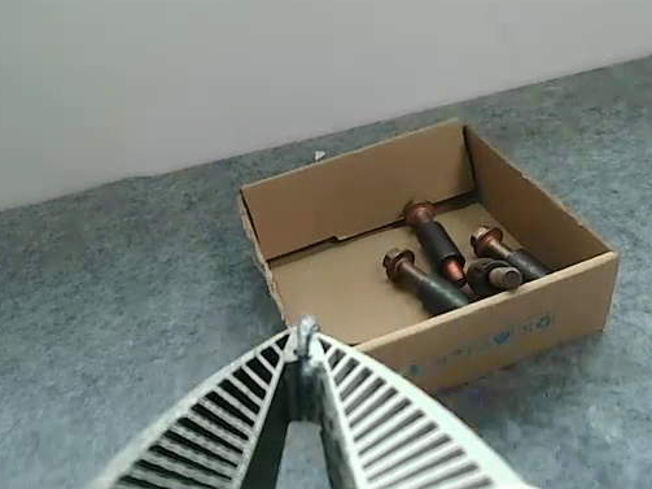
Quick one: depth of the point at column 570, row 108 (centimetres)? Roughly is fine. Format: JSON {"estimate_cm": 47}
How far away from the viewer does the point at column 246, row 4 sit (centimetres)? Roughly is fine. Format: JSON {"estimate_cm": 43}
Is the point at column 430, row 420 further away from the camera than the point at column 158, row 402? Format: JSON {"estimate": false}
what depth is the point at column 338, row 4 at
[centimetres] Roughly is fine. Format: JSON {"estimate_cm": 44}
